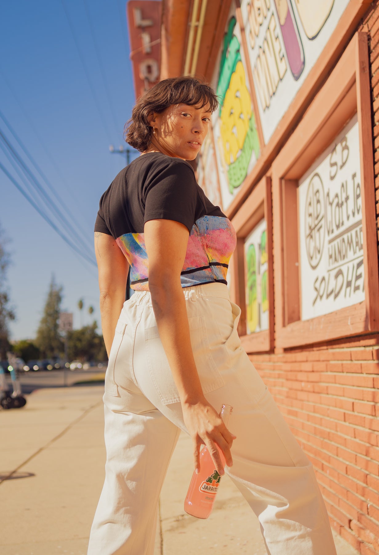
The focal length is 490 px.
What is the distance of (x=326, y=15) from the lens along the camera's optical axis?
325 centimetres

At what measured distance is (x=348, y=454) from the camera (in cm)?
282

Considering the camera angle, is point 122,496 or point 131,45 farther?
point 131,45

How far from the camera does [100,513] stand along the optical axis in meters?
1.59

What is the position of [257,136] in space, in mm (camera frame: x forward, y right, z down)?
(5141, 713, -1475)

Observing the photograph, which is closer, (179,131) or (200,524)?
(179,131)

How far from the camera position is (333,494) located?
3053 mm

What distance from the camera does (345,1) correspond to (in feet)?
9.58

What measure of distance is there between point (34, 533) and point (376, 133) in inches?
128

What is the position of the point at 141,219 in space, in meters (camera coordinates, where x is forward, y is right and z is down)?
(1.60, -0.16, -0.19)

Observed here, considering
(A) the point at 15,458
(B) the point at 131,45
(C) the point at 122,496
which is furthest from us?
(B) the point at 131,45

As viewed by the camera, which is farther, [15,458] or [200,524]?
[15,458]

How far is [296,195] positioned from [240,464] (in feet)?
11.3

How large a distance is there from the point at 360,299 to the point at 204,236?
6.13 feet

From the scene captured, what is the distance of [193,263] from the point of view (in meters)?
1.59

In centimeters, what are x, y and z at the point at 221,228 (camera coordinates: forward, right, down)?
(167, 11, -16)

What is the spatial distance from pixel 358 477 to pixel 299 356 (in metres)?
1.33

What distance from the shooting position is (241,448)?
4.76 ft

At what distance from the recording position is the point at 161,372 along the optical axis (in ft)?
4.81

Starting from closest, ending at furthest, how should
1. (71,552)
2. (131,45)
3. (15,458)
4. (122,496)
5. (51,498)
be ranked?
(122,496) → (71,552) → (51,498) → (15,458) → (131,45)

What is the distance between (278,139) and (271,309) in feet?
5.20

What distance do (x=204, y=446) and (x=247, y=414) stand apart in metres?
0.15

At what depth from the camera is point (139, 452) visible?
158 centimetres
